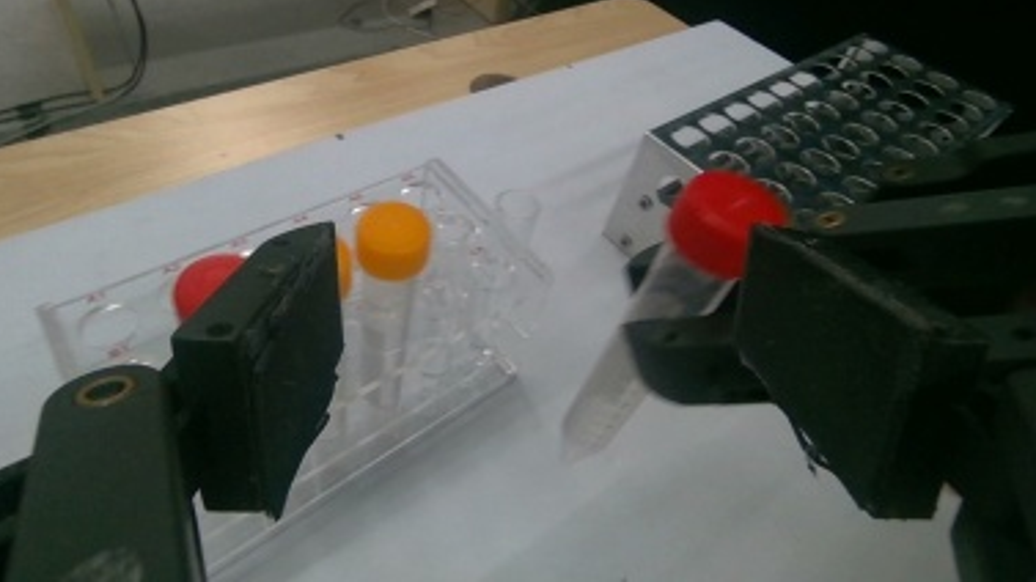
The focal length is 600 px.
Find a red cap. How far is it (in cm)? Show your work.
Location: (726, 204)
Edge pixels: (687, 260), (753, 183)
Size in the image = sqrt((753 - 687)^2 + (260 - 183)^2) = 101 px
True size ≈ 2.0 cm
Distance = focal length * true size / size in the image = 600 * 2.0 / 101 = 11.9 cm
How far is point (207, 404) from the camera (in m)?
0.070
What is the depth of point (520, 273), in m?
0.226
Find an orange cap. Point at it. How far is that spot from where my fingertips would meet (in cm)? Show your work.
Where the fingertips would meet: at (528, 292), depth ≈ 11.4 cm
Orange cap: at (394, 223), depth ≈ 16.2 cm
Forward = object depth - fingertip depth = 16.2 - 11.4 = 4.8 cm
Right of the fingertips ≈ -3.2 cm
Down from the fingertips ≈ -1.5 cm
Straight-line distance = sqrt(forward^2 + right^2 + down^2) = sqrt(4.8^2 + (-3.2)^2 + (-1.5)^2) = 6.0 cm
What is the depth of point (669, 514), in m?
0.244
